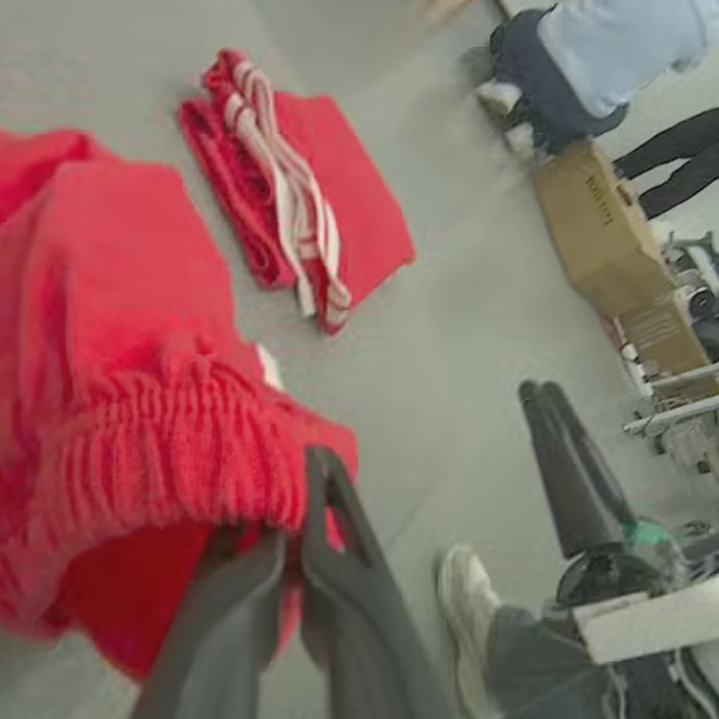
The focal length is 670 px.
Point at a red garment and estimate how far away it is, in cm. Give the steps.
Location: (291, 173)
Edge pixels: (217, 61), (361, 299)
Apparent size = sqrt((361 - 217)^2 + (299 - 61)^2) = 278 px
Real size ≈ 17.0 cm
Depth = focal length * real size / apparent size = 670 * 17.0 / 278 = 41.0 cm
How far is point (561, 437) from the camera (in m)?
0.31
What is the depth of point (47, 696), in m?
0.23
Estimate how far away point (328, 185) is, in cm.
44.8
